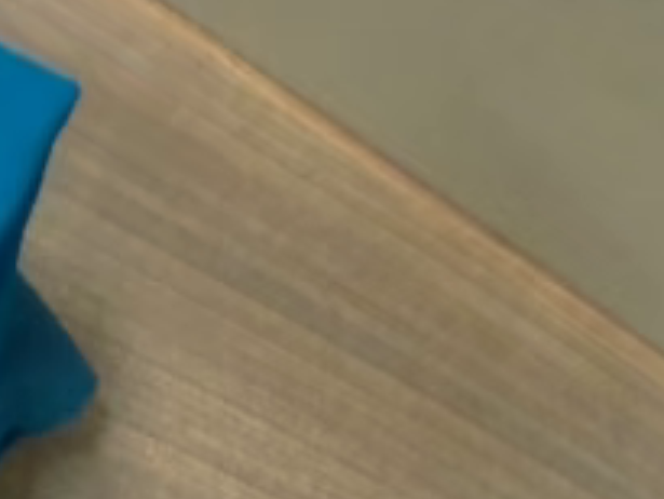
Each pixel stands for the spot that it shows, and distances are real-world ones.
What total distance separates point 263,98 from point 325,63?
0.034 m

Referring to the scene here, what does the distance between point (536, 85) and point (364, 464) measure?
0.556ft

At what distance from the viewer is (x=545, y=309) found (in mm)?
508

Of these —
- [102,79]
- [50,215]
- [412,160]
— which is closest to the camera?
[50,215]

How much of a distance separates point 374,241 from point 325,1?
0.106 m

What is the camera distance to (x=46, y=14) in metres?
0.452

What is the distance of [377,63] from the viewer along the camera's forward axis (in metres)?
0.455

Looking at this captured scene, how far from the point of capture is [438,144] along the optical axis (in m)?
0.480

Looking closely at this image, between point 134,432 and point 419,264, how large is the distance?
15.8cm

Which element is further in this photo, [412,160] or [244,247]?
[412,160]

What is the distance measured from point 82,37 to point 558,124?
20.1 cm

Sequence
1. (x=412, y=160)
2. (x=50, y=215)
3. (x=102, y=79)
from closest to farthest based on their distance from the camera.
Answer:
(x=50, y=215), (x=102, y=79), (x=412, y=160)

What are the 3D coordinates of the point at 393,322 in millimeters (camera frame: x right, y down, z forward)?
(28, 33, 466)

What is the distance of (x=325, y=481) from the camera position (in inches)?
16.50

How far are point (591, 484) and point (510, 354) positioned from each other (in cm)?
7.2

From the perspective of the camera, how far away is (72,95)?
28.3 centimetres

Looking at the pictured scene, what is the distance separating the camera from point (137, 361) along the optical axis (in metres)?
0.407

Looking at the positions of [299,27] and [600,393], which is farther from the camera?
[600,393]

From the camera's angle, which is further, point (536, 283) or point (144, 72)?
point (536, 283)

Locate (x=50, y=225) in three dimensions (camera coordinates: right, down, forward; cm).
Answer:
(-10.6, -0.8, 41.5)

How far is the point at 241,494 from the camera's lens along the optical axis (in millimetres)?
402

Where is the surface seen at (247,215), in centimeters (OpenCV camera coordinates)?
(-3.4, -1.4, 45.5)

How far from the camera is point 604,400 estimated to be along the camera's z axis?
1.645ft
